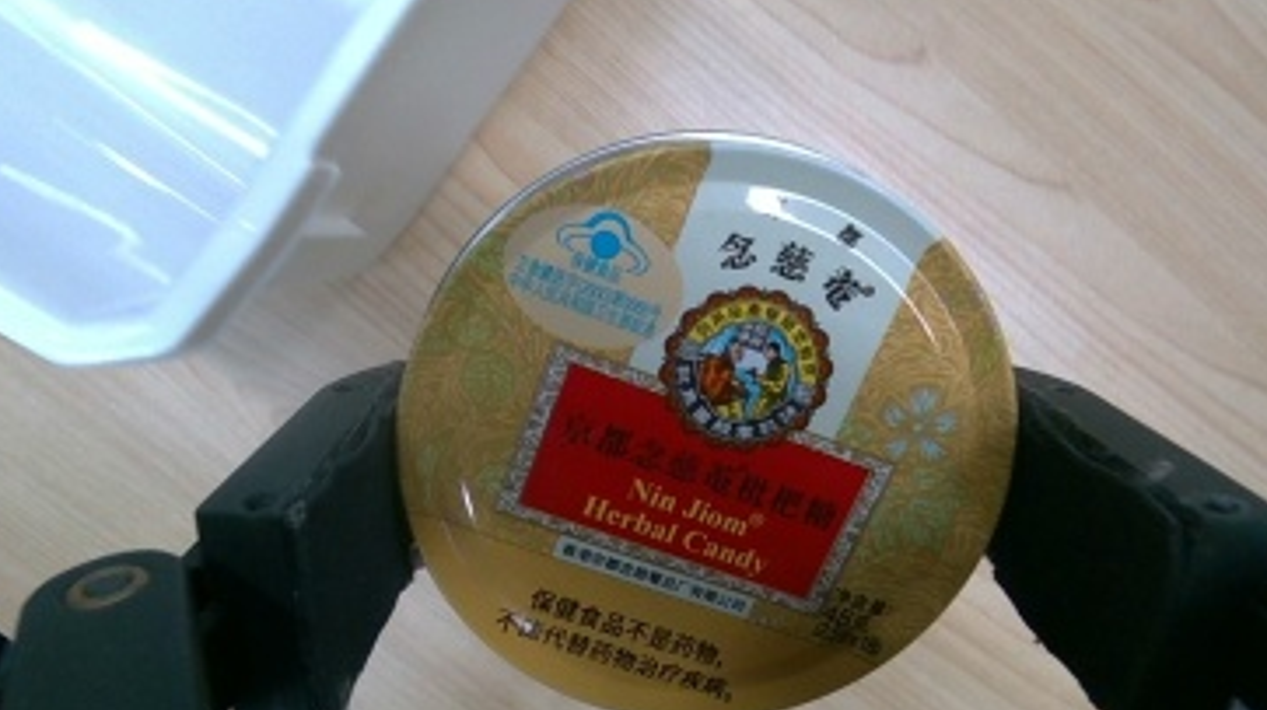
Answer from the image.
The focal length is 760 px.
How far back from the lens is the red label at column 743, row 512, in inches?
2.9in
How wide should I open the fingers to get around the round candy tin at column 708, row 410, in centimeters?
6.0cm
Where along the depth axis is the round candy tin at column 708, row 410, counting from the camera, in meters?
0.072m
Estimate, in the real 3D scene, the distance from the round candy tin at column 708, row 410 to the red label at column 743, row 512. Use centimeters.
1.1cm
